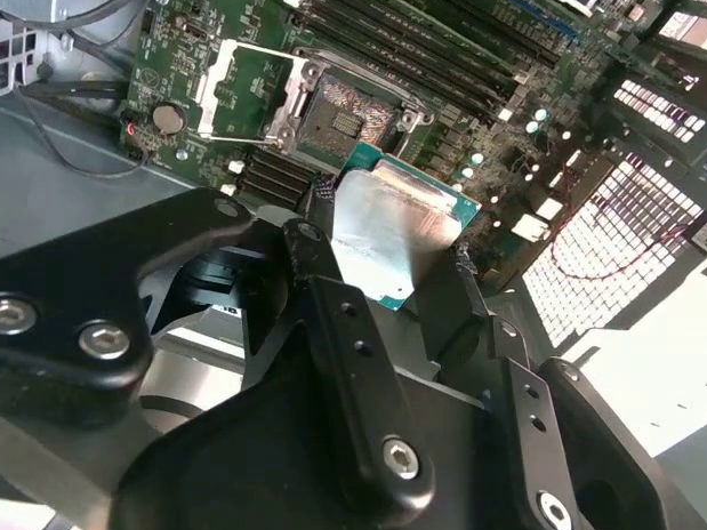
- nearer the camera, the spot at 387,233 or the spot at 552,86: The spot at 387,233.
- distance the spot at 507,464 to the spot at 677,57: 25 centimetres.
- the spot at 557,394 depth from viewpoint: 11 centimetres.
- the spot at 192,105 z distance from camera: 31 centimetres.
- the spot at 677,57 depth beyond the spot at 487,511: 16 centimetres.
